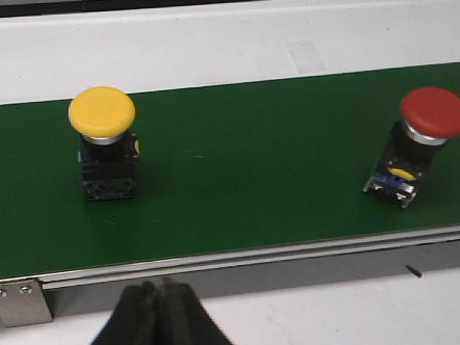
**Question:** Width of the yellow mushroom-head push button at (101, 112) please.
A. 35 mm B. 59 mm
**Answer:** A.

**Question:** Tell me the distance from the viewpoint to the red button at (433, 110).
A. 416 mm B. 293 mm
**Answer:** B.

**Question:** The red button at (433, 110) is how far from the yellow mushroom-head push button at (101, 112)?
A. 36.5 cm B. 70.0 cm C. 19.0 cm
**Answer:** C.

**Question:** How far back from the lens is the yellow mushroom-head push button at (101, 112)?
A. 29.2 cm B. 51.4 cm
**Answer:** A.

